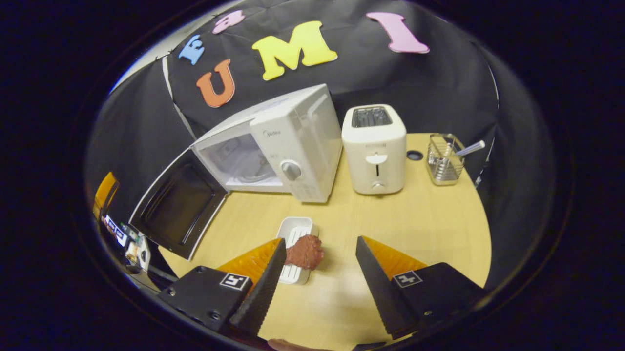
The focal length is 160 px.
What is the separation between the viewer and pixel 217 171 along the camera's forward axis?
50.0 centimetres

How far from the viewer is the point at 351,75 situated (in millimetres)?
459

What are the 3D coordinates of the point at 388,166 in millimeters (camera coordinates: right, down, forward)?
(143, -27, 275)

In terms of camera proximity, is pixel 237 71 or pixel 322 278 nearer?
pixel 322 278

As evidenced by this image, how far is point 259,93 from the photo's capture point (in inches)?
23.69

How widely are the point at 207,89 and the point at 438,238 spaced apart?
3.801 feet

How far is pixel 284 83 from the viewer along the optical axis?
547 mm

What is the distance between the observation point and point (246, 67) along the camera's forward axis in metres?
0.498

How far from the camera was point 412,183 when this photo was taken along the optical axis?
13.32 inches

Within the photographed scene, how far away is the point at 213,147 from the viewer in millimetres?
477

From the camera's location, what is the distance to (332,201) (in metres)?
0.375

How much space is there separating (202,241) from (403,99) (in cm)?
94.1

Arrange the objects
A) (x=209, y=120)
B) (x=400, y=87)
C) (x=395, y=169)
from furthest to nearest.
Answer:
(x=209, y=120) → (x=400, y=87) → (x=395, y=169)

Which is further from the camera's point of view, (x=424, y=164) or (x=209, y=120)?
(x=209, y=120)

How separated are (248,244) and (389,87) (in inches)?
29.57

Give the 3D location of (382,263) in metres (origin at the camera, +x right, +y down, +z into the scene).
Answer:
(0.048, 0.067, 0.087)

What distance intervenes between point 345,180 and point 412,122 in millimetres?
432

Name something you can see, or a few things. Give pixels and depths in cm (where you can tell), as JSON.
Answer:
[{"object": "small white dish", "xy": [291, 240]}, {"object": "white microwave", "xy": [288, 141], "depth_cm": 25.3}, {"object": "wooden table", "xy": [420, 219], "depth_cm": 26.1}, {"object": "wire holder", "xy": [443, 158]}, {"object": "white toaster", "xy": [374, 146], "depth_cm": 25.6}]
